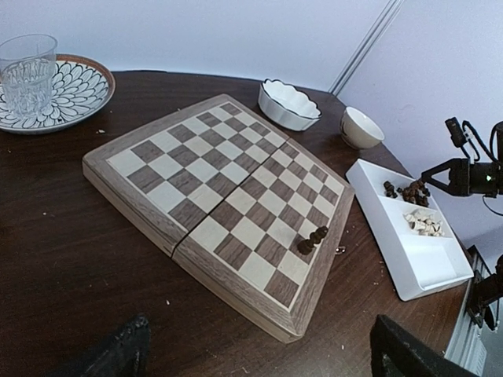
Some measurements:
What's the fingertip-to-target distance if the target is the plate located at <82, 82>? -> 0.42 m from the fingertips.
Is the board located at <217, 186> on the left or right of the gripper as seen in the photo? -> left
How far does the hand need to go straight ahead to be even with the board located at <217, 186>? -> Estimated 0.21 m.
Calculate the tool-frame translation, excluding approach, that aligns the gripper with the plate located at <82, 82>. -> You'd move 0.28 m to the left and 0.11 m up.
